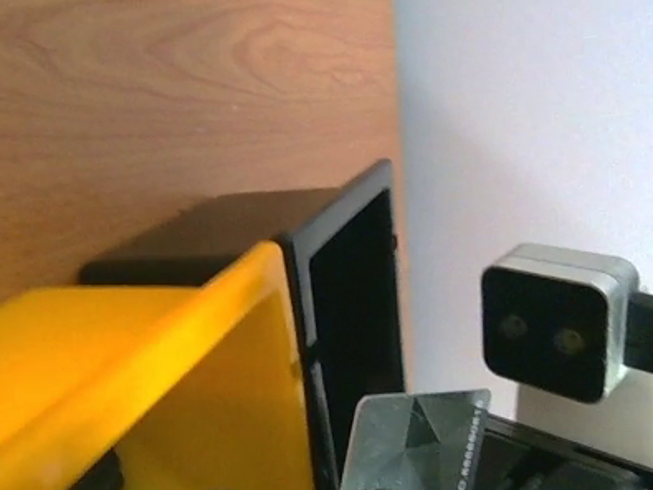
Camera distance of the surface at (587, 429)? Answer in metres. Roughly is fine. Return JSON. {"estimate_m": 0.21}
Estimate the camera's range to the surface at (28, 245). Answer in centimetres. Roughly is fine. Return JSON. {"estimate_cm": 18}
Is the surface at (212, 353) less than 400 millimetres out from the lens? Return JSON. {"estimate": true}
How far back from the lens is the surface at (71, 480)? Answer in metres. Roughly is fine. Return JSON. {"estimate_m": 0.09}
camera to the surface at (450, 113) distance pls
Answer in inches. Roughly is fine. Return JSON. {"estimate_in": 27}
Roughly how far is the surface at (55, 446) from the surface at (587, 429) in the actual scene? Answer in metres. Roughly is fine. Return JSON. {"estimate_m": 0.18}
